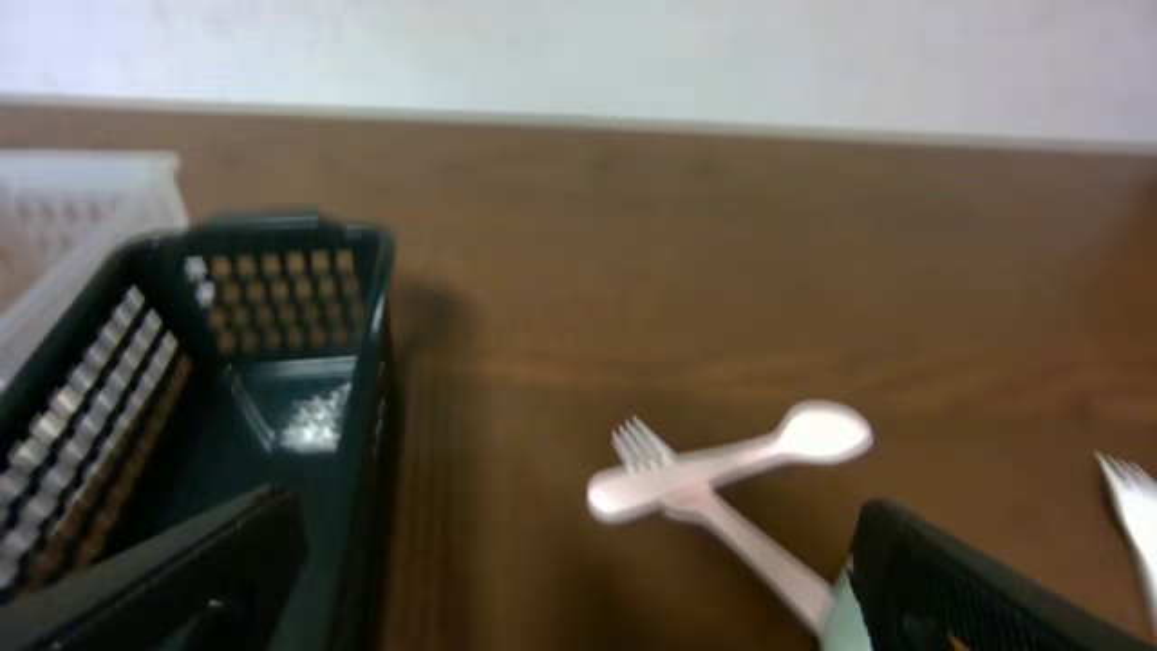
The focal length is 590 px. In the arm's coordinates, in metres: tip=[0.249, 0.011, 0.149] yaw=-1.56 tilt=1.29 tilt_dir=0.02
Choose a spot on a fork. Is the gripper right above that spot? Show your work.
Fork: at (696, 507)
Where the gripper would land: below the picture
Gap right in the picture ≈ 0.054 m
Gap up in the picture ≈ 0.104 m
Picture right, in the arm's axes = (cos(yaw), sin(yaw)) = (cos(-1.56), sin(-1.56)) = (0.011, -1.000)
Picture up, in the arm's axes = (-sin(yaw), cos(yaw)) = (1.000, 0.011)
Move = gap right × picture right + gap up × picture up = 0.054 × (0.011, -1.000) + 0.104 × (1.000, 0.011) = (0.105, -0.053) m
Goal = tip + move = (0.249, 0.011) + (0.105, -0.053) = (0.354, -0.042) m
Length of the move = √(0.105² + (-0.053)²) = 0.118 m
Lined up (within 0.02 m)? 0.118 ≥ 0.02, so no
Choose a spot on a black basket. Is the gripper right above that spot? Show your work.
Black basket: at (199, 391)
Where the gripper would land: below the picture
Gap right in the picture ≈ -0.206 m
Gap up in the picture ≈ 0.163 m
Picture right, in the arm's axes = (cos(yaw), sin(yaw)) = (cos(-1.56), sin(-1.56)) = (0.011, -1.000)
Picture up, in the arm's axes = (-sin(yaw), cos(yaw)) = (1.000, 0.011)
Move = gap right × picture right + gap up × picture up = -0.206 × (0.011, -1.000) + 0.163 × (1.000, 0.011) = (0.161, 0.208) m
Goal = tip + move = (0.249, 0.011) + (0.161, 0.208) = (0.410, 0.219) m
Length of the move = √(0.161² + 0.208²) = 0.263 m
Lined up (within 0.02 m)? 0.263 ≥ 0.02, so no
